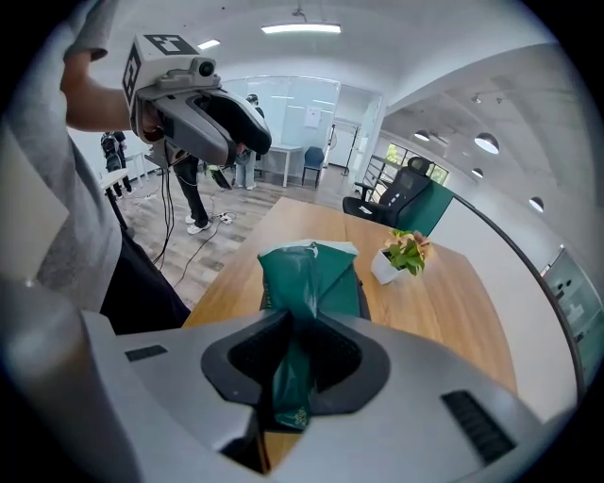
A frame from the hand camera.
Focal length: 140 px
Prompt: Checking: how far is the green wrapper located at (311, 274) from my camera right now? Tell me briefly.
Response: About 0.11 metres from the camera.

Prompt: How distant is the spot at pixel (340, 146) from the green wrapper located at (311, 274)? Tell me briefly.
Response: Approximately 5.49 metres.

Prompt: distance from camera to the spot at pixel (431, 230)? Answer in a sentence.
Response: I'd estimate 0.87 metres.

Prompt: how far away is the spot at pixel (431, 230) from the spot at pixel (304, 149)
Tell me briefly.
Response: 3.25 metres

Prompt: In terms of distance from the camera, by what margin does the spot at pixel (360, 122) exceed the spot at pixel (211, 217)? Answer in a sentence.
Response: The spot at pixel (360, 122) is 1.95 metres farther back.

